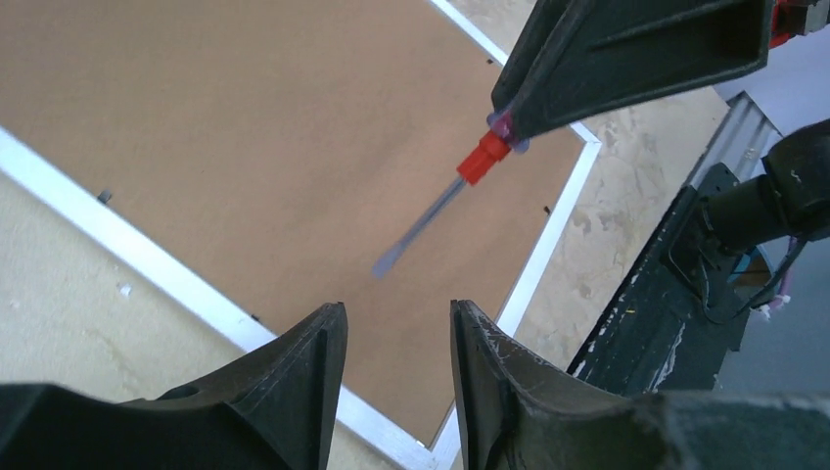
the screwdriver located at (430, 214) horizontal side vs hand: right
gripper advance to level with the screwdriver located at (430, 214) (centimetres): 13
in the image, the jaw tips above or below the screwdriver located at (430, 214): below
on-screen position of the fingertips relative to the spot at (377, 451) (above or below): above
